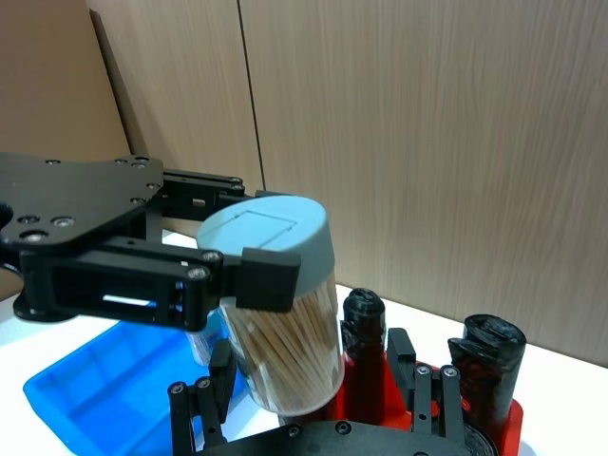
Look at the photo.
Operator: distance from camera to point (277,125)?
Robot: about 59.7 centimetres
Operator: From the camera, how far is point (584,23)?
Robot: about 34.2 centimetres
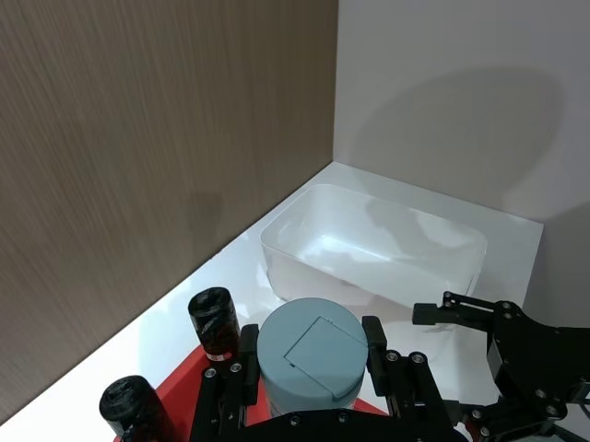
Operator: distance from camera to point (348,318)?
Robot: about 17.7 centimetres
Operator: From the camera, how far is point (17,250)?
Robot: about 40.2 centimetres
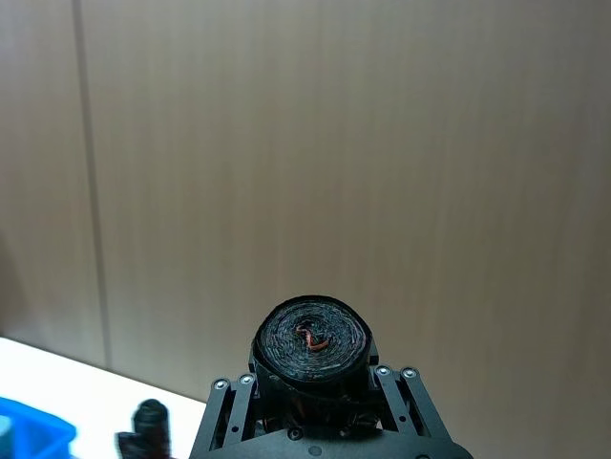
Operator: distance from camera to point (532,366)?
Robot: about 44.1 centimetres
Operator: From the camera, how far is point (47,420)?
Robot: about 49.1 centimetres
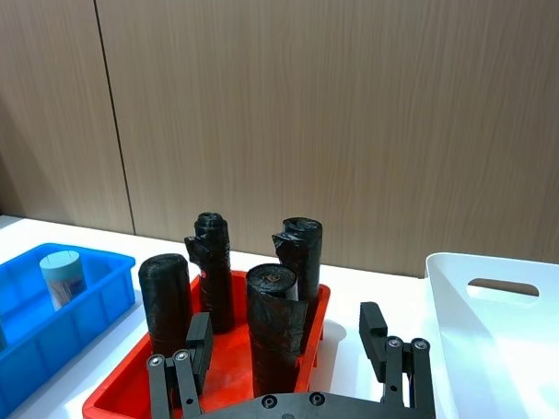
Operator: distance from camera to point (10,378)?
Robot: about 36.5 centimetres
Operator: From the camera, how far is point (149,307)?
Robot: about 33.2 centimetres
